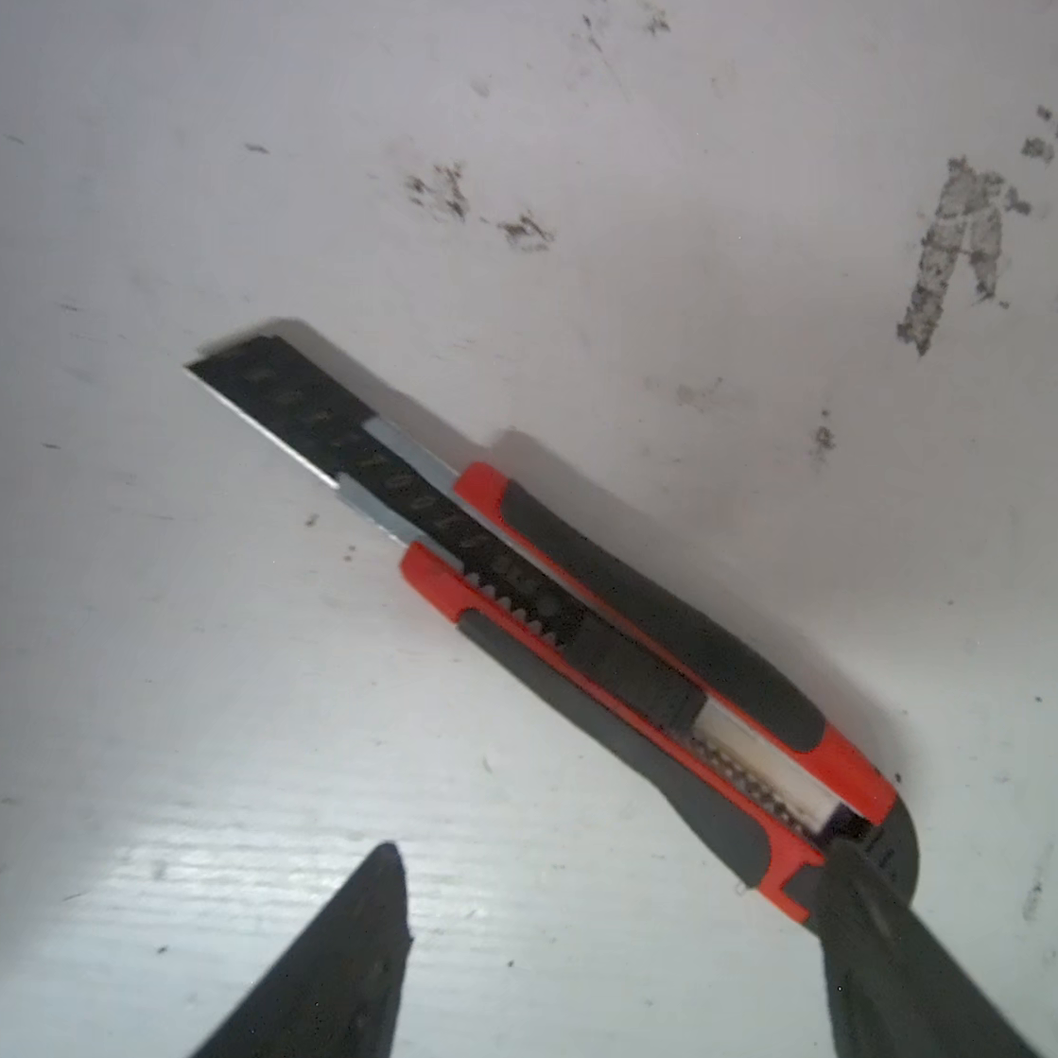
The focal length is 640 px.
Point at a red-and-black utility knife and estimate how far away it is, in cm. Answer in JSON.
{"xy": [605, 644], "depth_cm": 14.0}
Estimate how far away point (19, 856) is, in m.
0.137
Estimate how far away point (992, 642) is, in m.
0.167
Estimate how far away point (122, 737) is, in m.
0.139
